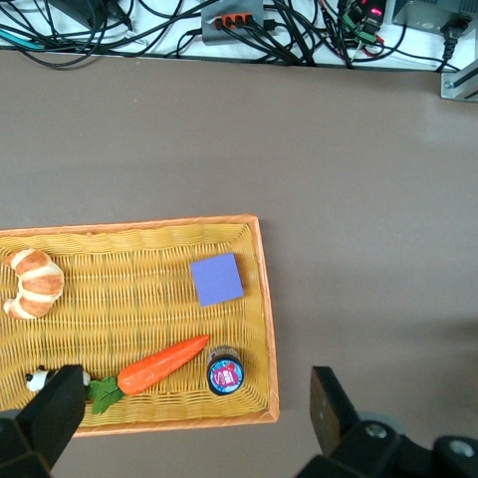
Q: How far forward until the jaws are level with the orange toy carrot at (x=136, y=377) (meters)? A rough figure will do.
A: 0.36 meters
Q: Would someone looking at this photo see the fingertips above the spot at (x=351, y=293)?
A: no
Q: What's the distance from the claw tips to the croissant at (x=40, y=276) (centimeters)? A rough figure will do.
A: 43 centimeters
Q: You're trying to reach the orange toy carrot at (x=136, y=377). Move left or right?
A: left
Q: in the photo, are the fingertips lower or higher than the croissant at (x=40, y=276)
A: lower
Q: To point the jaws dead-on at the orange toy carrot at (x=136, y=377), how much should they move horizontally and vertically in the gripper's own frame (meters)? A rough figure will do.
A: left: 0.11 meters, down: 0.16 meters
